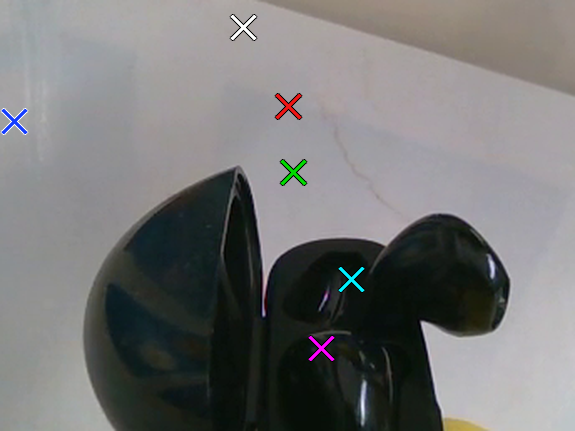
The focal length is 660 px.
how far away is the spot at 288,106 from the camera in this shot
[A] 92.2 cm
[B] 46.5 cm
B
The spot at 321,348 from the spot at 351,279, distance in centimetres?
1.9 cm.
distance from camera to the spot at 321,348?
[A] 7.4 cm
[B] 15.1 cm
A
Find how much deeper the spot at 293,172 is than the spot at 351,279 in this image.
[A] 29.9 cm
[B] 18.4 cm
A
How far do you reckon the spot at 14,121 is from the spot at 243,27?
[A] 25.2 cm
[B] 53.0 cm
A
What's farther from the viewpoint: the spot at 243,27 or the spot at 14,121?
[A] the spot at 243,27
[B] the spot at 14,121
A
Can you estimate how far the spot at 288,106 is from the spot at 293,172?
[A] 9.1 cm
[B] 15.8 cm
A
